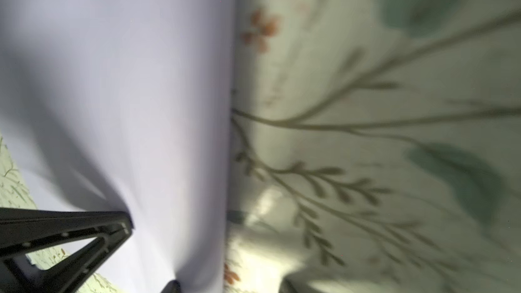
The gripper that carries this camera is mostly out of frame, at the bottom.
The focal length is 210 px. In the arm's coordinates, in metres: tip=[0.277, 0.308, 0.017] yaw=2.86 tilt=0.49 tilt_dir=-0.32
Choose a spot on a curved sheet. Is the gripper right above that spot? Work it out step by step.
Curved sheet: at (101, 70)
Spot straight below the gripper: (243, 272)
Error right in the image ≈ -0.050 m
Error up in the image ≈ 0.084 m
Image right, in the arm's axes = (cos(yaw), sin(yaw)) = (cos(2.86), sin(2.86)) = (-0.961, 0.278)
Image up, in the arm's axes = (-sin(yaw), cos(yaw)) = (-0.278, -0.961)
Move = error right × image right + error up × image up = -0.050 × (-0.961, 0.278) + 0.084 × (-0.278, -0.961) = (0.025, -0.095) m
Goal = tip + move = (0.277, 0.308) + (0.025, -0.095) = (0.302, 0.213) m
Distance to move = √(0.025² + (-0.095)²) = 0.098 m
Lined up (within 0.02 m)? 0.098 ≥ 0.02, so no
